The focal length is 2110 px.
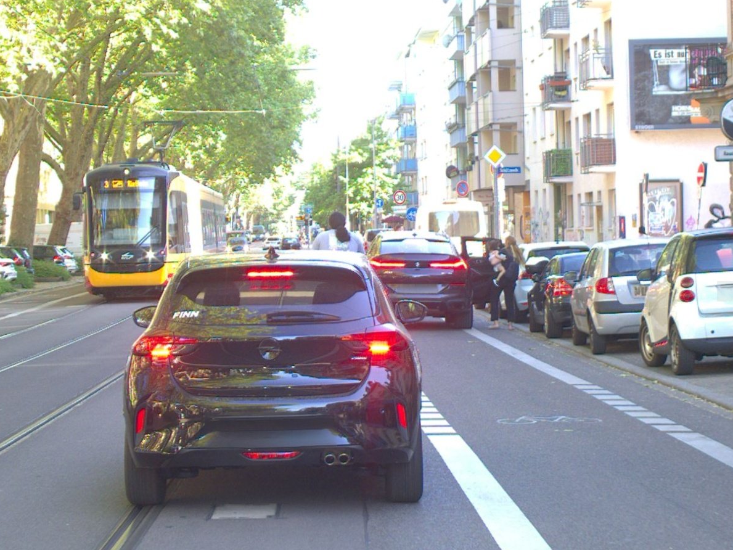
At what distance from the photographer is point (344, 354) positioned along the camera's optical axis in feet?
37.2

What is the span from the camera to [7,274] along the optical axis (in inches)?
2563

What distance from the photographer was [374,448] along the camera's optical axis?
37.0 ft

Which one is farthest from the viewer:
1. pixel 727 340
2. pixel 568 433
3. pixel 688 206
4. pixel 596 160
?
pixel 596 160

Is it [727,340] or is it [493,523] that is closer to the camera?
[493,523]

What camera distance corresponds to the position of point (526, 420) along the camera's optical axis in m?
17.8

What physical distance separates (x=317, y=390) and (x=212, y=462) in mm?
678

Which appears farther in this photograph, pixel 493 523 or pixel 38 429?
pixel 38 429

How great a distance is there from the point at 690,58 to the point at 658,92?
143cm

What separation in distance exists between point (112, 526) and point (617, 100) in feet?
199

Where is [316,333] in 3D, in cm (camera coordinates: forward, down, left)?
(1133, 31, 27)

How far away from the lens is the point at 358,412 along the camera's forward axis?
1131cm

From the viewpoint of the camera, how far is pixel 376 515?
11.6m

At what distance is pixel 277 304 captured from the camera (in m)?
11.7

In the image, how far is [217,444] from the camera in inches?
439

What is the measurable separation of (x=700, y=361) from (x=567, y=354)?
5539 millimetres

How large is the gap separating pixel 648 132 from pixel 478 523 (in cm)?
5483

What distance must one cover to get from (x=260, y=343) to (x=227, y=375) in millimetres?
246

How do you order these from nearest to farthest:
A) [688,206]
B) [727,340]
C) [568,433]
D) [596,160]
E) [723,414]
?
[568,433] < [723,414] < [727,340] < [688,206] < [596,160]

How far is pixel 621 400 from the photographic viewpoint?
19.9m

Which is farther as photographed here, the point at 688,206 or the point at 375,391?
the point at 688,206

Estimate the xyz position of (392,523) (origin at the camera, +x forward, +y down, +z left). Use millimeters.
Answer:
(11237, 1314, -139)

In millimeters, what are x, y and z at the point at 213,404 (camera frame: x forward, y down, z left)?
(11386, 693, 825)
